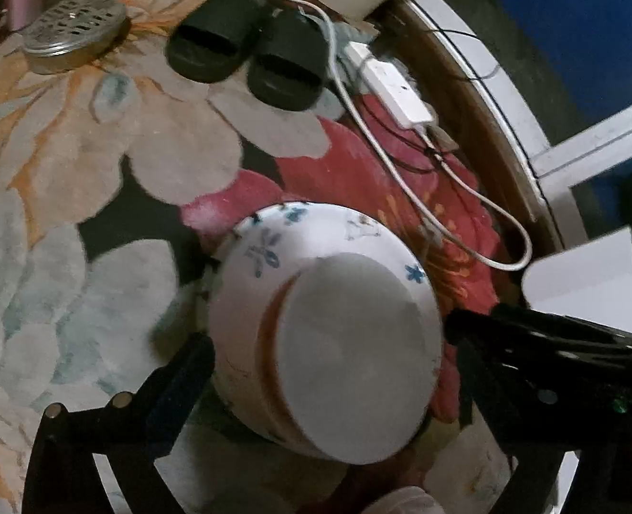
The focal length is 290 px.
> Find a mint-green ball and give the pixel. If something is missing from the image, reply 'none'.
none
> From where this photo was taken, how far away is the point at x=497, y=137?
0.457 m
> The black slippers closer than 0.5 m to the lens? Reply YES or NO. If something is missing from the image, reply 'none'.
YES
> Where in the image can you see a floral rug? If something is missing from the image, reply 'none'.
x=100, y=183
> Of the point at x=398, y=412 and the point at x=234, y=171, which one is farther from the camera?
the point at x=234, y=171
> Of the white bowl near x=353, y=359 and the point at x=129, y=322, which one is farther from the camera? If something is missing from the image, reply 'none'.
the point at x=129, y=322
